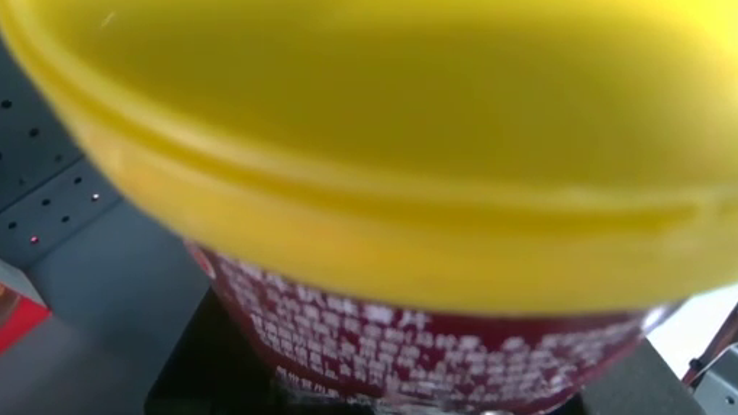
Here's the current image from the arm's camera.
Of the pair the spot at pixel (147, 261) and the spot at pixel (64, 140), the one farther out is the spot at pixel (147, 261).
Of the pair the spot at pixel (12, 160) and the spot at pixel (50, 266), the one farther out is the spot at pixel (50, 266).
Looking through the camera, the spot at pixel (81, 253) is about thirty-five centimetres away.
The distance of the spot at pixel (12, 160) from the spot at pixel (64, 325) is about twelve centimetres.
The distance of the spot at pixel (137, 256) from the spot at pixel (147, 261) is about one centimetre.
